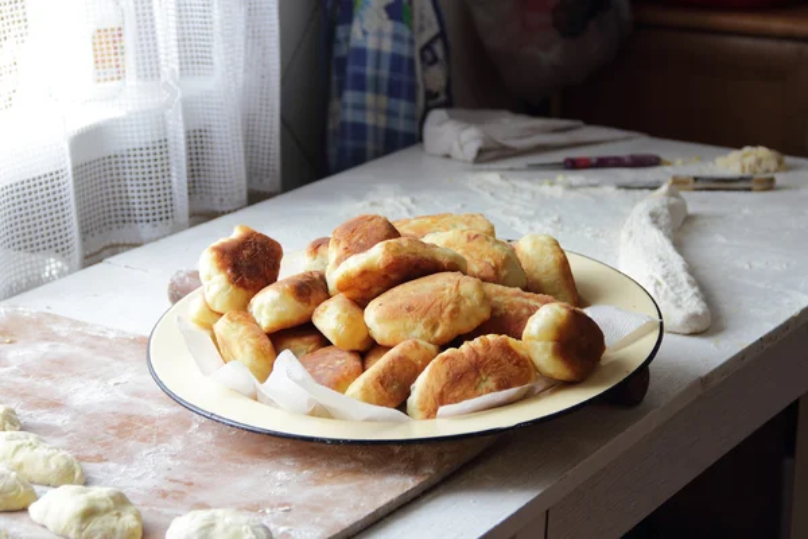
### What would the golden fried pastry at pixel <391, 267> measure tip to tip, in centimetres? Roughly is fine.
10

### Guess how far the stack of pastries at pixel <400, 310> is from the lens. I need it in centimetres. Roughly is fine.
116

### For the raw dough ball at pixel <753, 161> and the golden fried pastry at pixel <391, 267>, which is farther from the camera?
raw dough ball

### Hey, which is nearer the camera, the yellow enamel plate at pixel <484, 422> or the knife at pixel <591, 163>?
yellow enamel plate

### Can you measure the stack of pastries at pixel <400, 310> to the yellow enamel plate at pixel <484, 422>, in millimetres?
107

